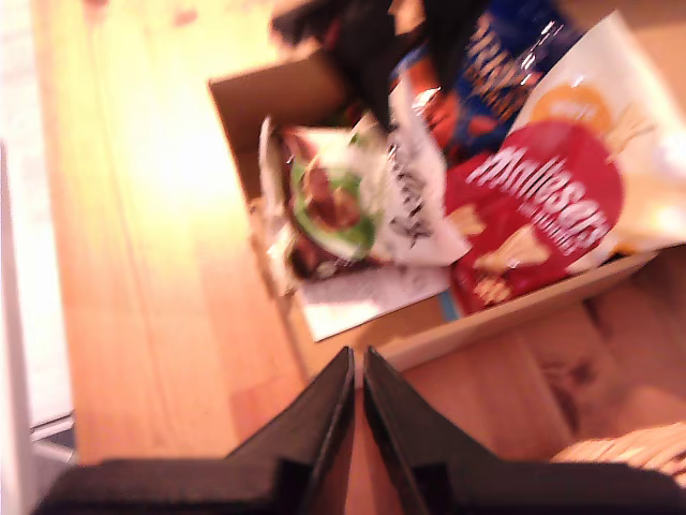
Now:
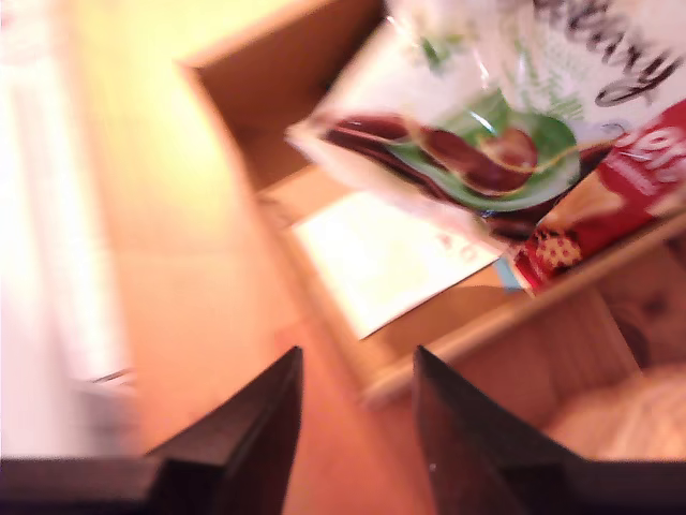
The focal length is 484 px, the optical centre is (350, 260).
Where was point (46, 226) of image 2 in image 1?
[2, 278]
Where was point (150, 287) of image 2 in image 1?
[110, 343]
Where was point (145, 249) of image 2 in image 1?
[106, 305]
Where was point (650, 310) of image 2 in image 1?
[578, 378]
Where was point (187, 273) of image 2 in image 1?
[149, 330]
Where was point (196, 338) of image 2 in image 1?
[156, 397]
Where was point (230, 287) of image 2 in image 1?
[194, 345]
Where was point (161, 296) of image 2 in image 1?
[121, 353]
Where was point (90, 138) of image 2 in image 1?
[55, 191]
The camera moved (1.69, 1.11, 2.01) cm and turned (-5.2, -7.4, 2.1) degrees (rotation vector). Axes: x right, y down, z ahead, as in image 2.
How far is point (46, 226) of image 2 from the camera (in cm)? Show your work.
Same point in image 1: (2, 278)
Lens distortion: small
Without the rotation = (2, 278) rotated by (5.2, 7.4, -2.1) degrees = (89, 245)
Disparity in x = 89 − 46 = 43 px
Pixels from centre = 89 − 350 = -261 px
Depth = (focal length × move right − pixels from centre × move ahead) / disparity = (484 × 1.69 − (-261) × 2.01) / 43 = (817.96 − (-524.61)) / 43 = 1342.57 / 43 = 31.2 cm
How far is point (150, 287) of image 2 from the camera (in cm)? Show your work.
Same point in image 1: (110, 343)
Lens distortion: small
Without the rotation = (110, 343) rotated by (5.2, 7.4, -2.1) degrees = (188, 302)
Disparity in x = 188 − 150 = 38 px
Pixels from centre = 188 − 350 = -162 px
Depth = (focal length × move right − pixels from centre × move ahead) / disparity = (484 × 1.69 − (-162) × 2.01) / 38 = (817.96 − (-325.62)) / 38 = 1143.58 / 38 = 30.1 cm
